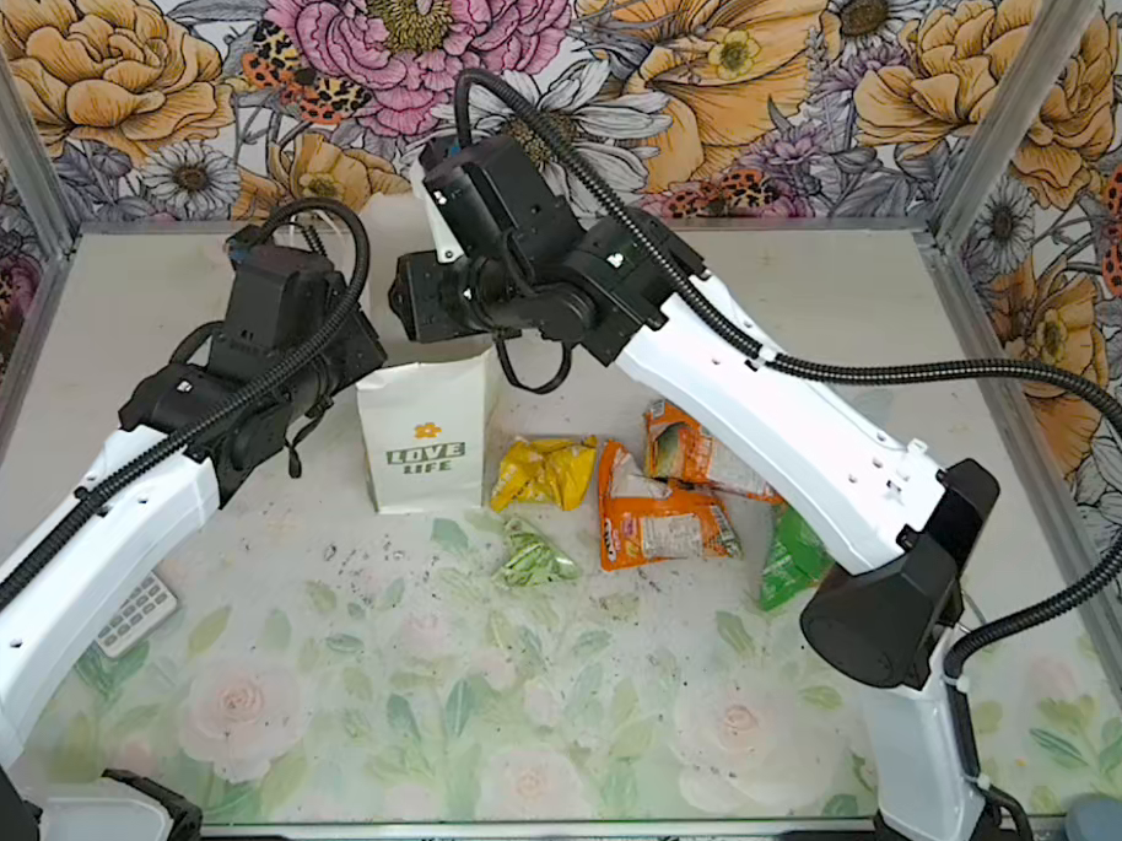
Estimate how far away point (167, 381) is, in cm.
57.0
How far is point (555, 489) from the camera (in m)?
0.899
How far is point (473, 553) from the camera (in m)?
0.945
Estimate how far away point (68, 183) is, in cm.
122.8
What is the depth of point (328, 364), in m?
0.689
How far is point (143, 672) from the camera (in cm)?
86.9
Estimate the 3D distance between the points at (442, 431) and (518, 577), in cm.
16.5
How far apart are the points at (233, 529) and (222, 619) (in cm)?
9.2
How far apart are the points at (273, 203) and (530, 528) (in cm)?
58.1
